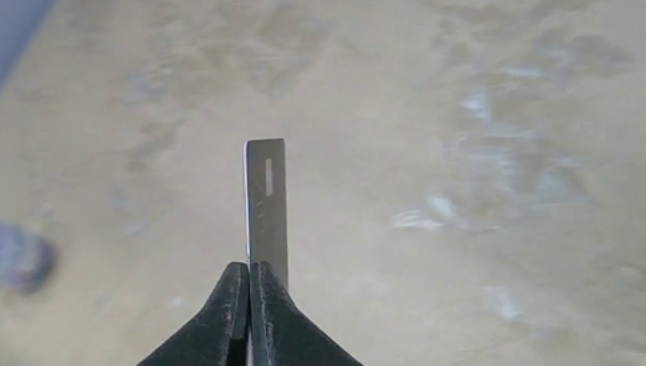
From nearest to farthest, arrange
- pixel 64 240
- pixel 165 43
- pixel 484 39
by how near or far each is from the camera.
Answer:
pixel 484 39 → pixel 64 240 → pixel 165 43

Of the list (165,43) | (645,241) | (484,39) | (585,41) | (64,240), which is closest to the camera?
(645,241)

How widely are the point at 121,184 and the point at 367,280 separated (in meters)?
0.260

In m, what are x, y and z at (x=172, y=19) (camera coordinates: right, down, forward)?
(-0.151, -0.162, 0.568)

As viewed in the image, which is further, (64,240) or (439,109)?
(64,240)

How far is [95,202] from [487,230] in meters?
0.353

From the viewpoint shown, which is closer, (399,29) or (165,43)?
(399,29)

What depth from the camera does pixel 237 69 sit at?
504mm

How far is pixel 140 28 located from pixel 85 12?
0.106m

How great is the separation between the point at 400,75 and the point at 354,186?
0.292 feet

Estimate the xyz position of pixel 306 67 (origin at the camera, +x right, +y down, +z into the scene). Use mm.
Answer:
(-15, -93, 472)

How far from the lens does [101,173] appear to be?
0.535 m

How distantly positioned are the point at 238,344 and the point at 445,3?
39.3 cm

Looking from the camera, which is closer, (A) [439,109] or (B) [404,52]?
(A) [439,109]

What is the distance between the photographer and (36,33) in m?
0.674

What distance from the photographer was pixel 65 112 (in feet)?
1.942

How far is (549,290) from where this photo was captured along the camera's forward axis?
339 millimetres

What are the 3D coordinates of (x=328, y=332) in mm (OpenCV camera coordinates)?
(3, 99, 384)

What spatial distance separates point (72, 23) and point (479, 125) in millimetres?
488

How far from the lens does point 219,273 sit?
437 mm

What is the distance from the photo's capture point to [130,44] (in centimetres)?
58.3

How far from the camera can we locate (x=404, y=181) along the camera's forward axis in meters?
0.401

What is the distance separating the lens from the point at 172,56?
0.548 m
